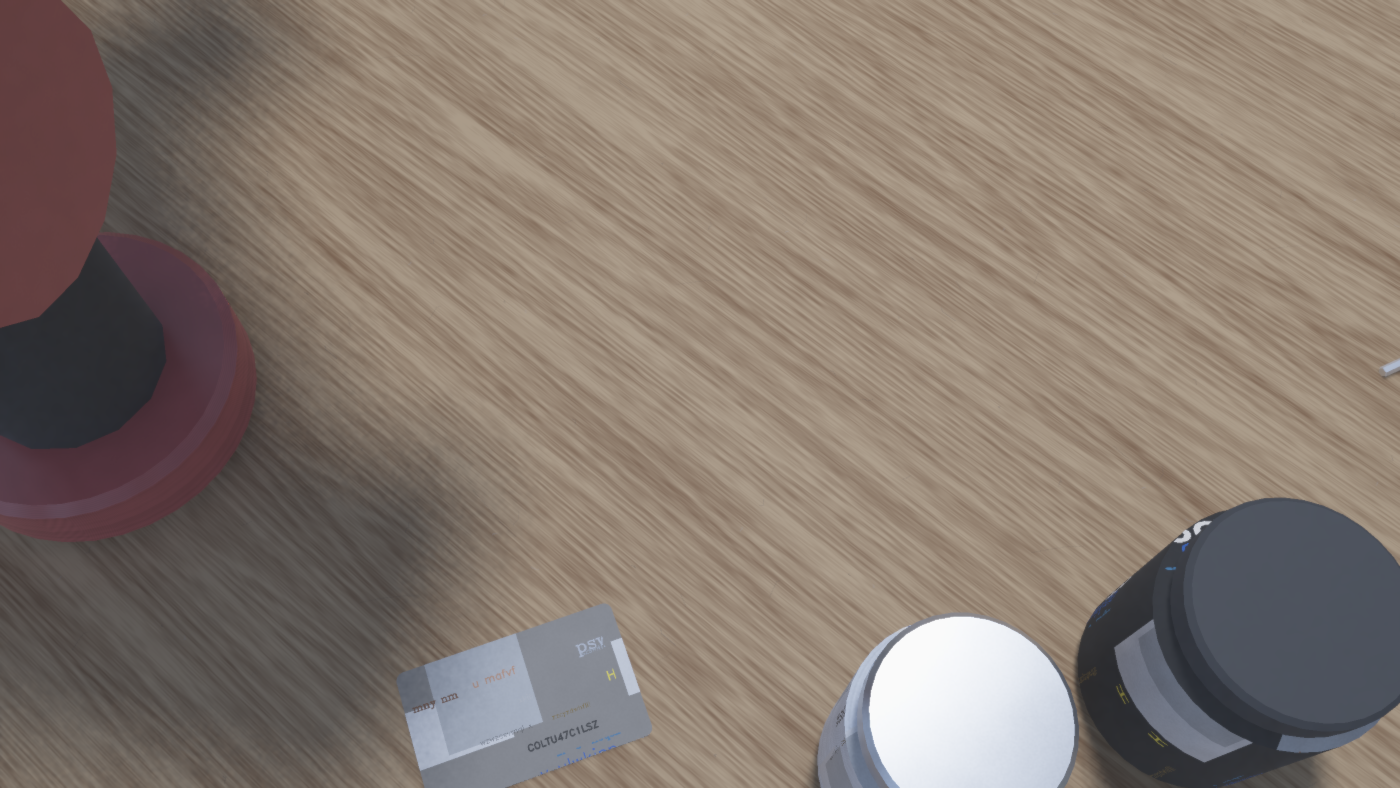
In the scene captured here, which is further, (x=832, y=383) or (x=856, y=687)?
(x=832, y=383)

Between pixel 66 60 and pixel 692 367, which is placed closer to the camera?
pixel 66 60

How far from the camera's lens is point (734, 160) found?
58.7cm

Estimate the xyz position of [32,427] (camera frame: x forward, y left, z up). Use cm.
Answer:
(46.0, 24.4, -1.2)

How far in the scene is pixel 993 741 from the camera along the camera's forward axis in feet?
1.247

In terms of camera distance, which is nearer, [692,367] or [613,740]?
[613,740]

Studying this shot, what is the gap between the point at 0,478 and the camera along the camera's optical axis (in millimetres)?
472

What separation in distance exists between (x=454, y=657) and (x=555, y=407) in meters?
0.112

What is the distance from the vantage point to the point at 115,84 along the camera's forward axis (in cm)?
59.4

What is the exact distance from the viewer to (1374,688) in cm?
38.3

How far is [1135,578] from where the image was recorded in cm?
44.9

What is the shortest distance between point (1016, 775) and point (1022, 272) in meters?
0.259

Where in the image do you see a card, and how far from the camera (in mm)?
(524, 703), 477 mm

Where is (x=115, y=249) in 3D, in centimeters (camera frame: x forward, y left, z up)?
(51.6, 23.9, 5.9)

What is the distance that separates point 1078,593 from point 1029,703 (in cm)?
13.0

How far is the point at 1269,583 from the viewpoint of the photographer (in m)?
0.396

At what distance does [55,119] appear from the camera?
366mm

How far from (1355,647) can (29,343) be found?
1.427 ft
